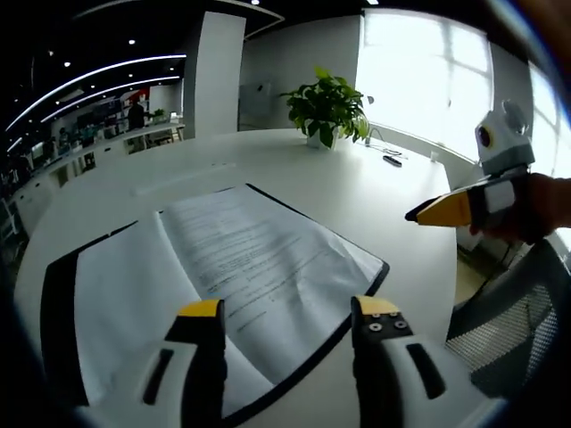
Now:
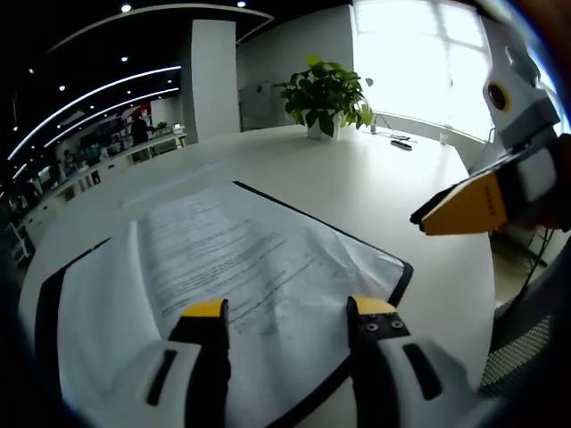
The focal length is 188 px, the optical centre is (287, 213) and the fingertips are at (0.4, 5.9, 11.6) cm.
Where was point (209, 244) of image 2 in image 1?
[237, 237]
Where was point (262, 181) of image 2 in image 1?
[271, 186]
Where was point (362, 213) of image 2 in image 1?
[353, 219]
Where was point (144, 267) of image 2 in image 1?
[180, 254]
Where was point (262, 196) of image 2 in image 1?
[273, 200]
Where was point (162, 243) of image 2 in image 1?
[195, 235]
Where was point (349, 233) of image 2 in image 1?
[344, 236]
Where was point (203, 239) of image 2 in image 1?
[232, 233]
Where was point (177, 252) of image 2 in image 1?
[210, 242]
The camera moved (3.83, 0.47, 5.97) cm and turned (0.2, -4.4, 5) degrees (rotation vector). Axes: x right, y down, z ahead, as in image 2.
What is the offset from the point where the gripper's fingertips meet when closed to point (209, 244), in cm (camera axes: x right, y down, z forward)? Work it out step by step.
In image 1: (237, 237)
Lens distortion: too large to triangulate
Depth ≈ 17.9 cm
Right of the camera ≈ -8.0 cm
Down from the camera ≈ 3.2 cm
From the fingertips = (right, down, depth) - fingertips = (-8.0, 3.2, 17.9) - (0.4, 5.9, 11.6) = (-8.4, -2.7, 6.3) cm
If I closed now, would that point be between the fingertips? no
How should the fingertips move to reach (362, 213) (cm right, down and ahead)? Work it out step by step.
In image 1: (353, 219)
Lens distortion: small
With the camera's turn undone = (353, 219) rotated by (-0.2, 4.4, -5) degrees = (370, 213)
Shift in x = 370 - 362 = 8 px, too small to triangulate
Depth ≈ 23.4 cm
Right of the camera ≈ 9.9 cm
Down from the camera ≈ 0.0 cm
From the fingertips = (right, down, depth) - fingertips = (9.9, 0.0, 23.4) - (0.4, 5.9, 11.6) = (9.5, -5.9, 11.8) cm
If I closed now, would that point be between the fingertips? no
